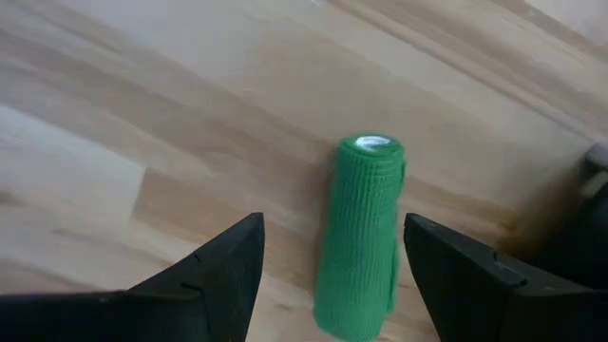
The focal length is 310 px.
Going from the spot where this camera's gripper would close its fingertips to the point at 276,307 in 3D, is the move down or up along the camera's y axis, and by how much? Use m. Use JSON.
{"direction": "down", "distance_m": 0.061}

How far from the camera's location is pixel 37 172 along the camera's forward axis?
155 millimetres

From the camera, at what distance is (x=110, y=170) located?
153mm

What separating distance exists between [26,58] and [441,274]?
185 millimetres

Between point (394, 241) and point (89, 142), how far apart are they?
0.500 ft

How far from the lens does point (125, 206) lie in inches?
6.32

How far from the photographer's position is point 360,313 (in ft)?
0.47

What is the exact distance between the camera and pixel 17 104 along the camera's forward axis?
142mm

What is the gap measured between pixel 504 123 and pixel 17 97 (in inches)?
8.77

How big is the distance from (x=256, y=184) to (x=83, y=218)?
0.319 ft

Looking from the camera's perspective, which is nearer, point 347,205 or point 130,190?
point 347,205

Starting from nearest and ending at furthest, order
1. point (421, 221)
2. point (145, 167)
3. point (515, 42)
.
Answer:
1. point (421, 221)
2. point (515, 42)
3. point (145, 167)

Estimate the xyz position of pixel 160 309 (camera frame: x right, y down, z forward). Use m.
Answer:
(-0.022, 0.020, 0.045)

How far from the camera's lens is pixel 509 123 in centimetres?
13.9

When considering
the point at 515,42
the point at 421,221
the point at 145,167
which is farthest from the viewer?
the point at 145,167

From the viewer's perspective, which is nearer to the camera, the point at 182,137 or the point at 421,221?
the point at 421,221

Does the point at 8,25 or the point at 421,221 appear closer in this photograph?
the point at 421,221

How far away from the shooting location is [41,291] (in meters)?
0.18

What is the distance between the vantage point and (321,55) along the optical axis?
0.13 m

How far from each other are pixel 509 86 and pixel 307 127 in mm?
90

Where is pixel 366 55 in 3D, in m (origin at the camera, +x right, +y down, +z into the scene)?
(0.023, -0.049, 0.130)

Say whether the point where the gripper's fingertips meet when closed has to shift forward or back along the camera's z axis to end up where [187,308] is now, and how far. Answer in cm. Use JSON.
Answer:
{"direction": "back", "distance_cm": 5.6}

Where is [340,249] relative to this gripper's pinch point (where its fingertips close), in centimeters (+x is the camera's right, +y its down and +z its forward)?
(0.3, 1.5, 2.8)

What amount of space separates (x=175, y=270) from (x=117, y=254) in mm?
134

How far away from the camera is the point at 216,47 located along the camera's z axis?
13.1 cm

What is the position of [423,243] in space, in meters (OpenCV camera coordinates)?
(0.033, 0.021, 0.091)

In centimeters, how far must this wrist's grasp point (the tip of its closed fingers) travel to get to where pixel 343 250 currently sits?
3.2
